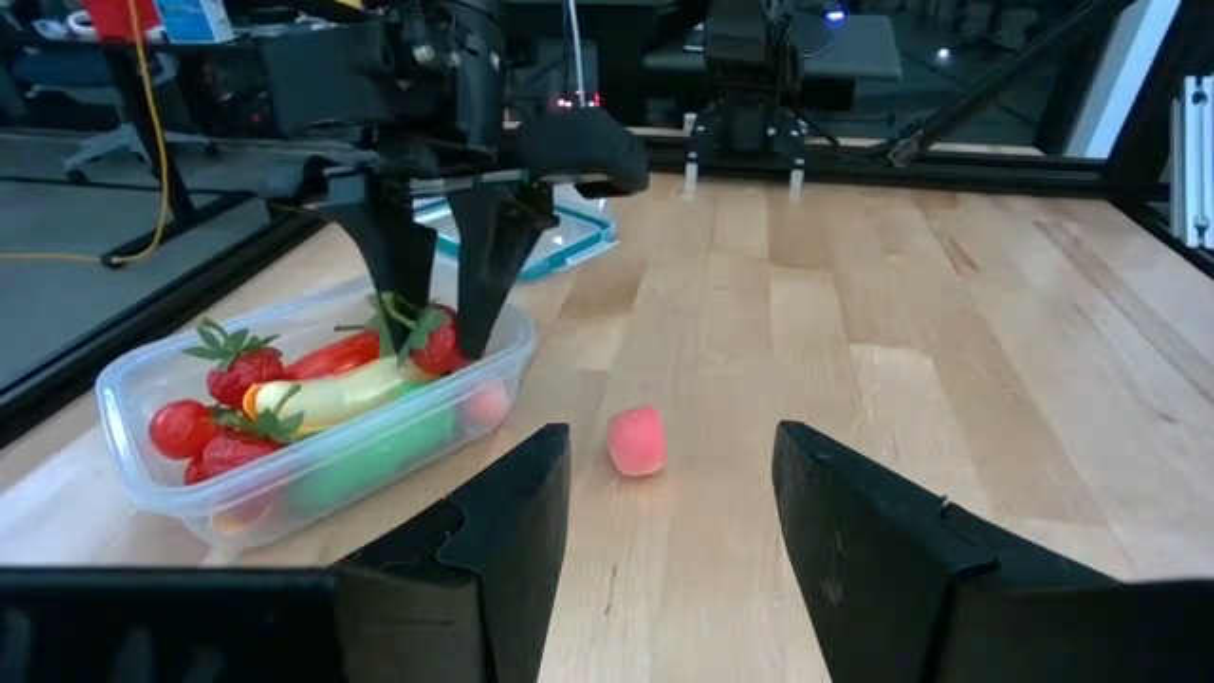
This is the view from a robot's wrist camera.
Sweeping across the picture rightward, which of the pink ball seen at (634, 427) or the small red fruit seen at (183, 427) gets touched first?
the small red fruit
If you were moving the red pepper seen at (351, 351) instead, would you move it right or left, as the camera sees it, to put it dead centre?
right
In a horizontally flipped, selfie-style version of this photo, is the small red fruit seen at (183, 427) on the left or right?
right
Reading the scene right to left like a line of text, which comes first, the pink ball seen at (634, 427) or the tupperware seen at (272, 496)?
the pink ball
